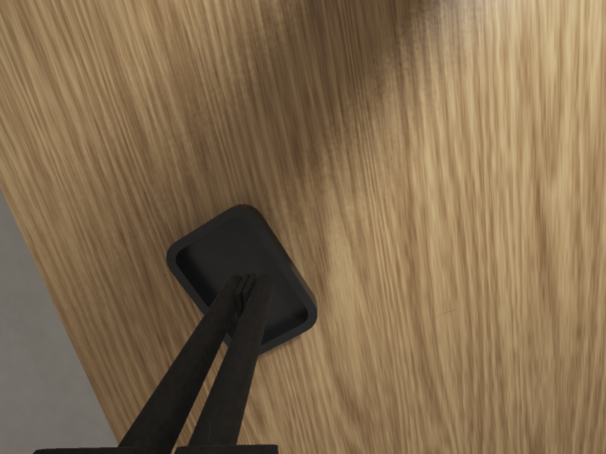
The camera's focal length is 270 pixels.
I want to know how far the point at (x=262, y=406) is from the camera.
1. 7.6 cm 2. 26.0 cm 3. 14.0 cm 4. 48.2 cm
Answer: 2
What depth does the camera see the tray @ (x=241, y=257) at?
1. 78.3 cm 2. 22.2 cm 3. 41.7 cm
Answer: 2
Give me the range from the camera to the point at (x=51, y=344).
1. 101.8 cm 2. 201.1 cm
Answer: 1
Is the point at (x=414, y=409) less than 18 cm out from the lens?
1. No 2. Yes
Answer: 1
